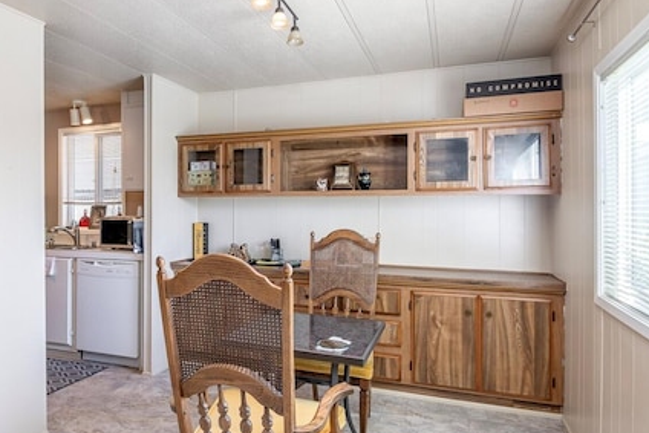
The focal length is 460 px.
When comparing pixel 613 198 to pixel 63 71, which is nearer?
pixel 613 198

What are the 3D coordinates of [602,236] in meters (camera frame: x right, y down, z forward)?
(1.34, 0.10, 2.39)

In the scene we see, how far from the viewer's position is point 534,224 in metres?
3.62

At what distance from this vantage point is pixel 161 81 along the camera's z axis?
3790 millimetres

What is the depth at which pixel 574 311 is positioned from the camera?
9.41 feet

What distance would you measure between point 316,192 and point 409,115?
1.01 meters

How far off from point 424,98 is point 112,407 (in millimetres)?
3346

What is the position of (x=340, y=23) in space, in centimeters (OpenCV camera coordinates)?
(9, -118, 283)

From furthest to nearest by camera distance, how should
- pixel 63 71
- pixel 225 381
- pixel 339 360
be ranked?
pixel 63 71, pixel 339 360, pixel 225 381

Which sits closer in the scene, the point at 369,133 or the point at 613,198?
the point at 613,198

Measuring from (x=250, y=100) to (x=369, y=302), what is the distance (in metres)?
2.40

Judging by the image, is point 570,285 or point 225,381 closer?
point 225,381

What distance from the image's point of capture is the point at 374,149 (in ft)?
12.7

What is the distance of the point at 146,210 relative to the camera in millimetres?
3679

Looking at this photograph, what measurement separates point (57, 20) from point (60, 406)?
2.56 m

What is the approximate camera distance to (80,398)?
315cm

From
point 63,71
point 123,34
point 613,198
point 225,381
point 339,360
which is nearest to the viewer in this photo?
point 225,381

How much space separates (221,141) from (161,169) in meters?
0.57

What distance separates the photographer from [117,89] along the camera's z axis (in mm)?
4098

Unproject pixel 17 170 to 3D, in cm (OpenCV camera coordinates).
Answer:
(-176, -26, 244)

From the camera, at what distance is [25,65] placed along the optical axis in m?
2.49

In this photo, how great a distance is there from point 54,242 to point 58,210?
63 centimetres

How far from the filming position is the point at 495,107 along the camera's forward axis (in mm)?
3361
